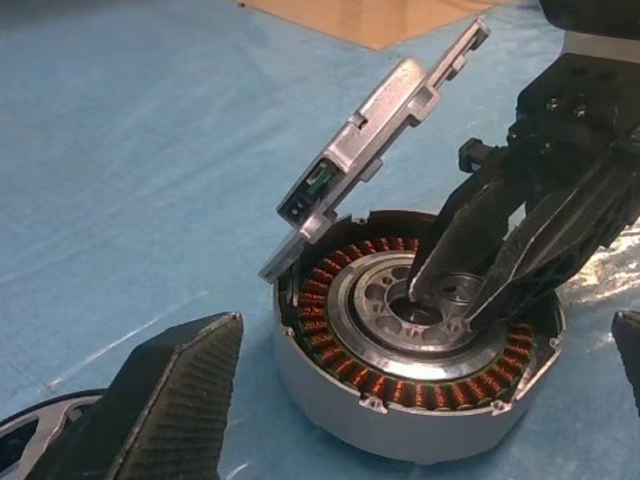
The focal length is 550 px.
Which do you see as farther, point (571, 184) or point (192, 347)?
point (571, 184)

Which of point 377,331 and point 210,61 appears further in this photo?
point 210,61

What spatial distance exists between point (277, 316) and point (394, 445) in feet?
0.170

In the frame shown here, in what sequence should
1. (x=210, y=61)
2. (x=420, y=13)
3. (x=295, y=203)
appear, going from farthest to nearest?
(x=420, y=13) → (x=210, y=61) → (x=295, y=203)

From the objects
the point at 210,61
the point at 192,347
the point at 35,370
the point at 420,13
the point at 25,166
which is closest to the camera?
the point at 192,347

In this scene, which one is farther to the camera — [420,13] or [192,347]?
[420,13]

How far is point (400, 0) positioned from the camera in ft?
1.987

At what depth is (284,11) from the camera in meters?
0.537

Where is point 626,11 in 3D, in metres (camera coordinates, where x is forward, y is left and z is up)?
(0.153, -0.087, 0.065)

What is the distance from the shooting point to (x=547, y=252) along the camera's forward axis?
15.6cm

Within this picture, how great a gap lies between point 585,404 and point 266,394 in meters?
0.115

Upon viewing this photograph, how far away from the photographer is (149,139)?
12.65 inches

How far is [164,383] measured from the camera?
0.073 m

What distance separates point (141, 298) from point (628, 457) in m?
0.187

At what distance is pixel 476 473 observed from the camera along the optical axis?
0.164m

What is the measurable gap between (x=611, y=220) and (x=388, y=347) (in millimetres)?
81

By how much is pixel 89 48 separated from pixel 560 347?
40.4 cm

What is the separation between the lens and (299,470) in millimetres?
163

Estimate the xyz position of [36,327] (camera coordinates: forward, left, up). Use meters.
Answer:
(0.206, 0.103, -0.032)

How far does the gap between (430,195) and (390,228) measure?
0.089 meters

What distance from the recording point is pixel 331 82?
409 mm

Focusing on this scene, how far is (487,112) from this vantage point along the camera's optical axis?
384 millimetres

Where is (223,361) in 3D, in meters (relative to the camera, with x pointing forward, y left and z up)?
(0.096, 0.017, -0.021)
